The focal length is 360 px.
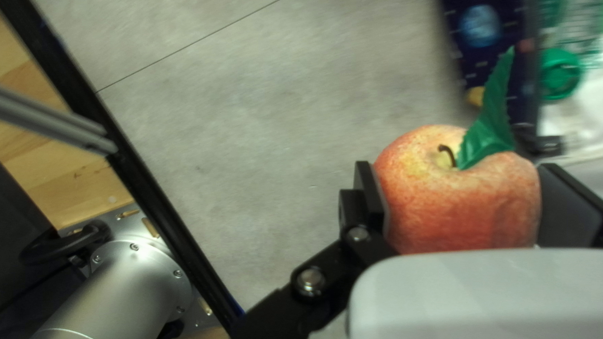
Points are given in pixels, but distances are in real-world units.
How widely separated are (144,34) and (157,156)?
11.4 cm

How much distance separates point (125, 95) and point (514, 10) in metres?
0.309

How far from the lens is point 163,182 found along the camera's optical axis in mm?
366

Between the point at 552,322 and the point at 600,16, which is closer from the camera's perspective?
the point at 552,322

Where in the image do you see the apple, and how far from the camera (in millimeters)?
[451,202], 129 millimeters

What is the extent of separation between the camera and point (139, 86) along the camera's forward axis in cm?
32.4

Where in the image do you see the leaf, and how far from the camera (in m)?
(486, 123), 0.144 m

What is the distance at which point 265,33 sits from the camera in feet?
0.950

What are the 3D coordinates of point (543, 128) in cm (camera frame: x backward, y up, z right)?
(-24.5, 2.8, 16.6)

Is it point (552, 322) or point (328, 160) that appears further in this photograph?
point (328, 160)

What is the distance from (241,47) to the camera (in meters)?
0.297

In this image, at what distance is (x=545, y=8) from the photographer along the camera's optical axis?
229 millimetres

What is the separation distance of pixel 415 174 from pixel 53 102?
0.355 meters

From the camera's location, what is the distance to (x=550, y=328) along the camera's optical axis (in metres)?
0.065

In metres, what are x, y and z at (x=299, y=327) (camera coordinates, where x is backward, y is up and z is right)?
(-0.094, -0.042, -0.001)

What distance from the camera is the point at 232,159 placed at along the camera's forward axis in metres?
0.343

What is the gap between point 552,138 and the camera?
0.815 ft

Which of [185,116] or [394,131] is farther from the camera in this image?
[185,116]
